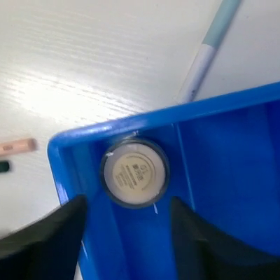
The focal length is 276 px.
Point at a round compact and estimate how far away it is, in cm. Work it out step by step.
Location: (134, 173)
Opposite edges: (134, 139), (134, 206)
Apparent size = 206 - 139 = 67 px
True size ≈ 5.9 cm
Depth = focal length × true size / apparent size = 276 × 5.9 / 67 = 24.3 cm
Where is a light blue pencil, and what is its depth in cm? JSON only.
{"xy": [208, 49], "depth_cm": 24.0}
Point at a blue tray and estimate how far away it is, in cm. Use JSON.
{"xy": [243, 175], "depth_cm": 25.7}
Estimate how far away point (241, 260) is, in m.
0.065
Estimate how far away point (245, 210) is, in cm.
26.3
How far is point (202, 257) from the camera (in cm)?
7.3
